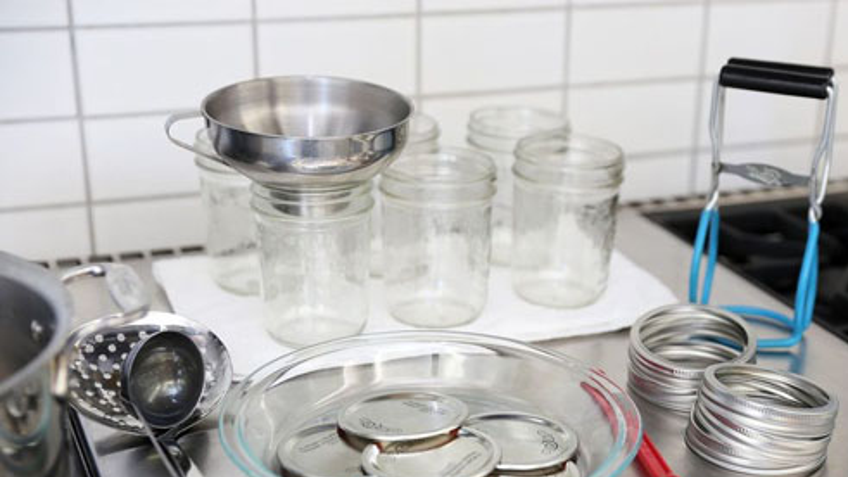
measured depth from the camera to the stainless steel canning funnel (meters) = 1.2
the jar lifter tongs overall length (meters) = 0.2
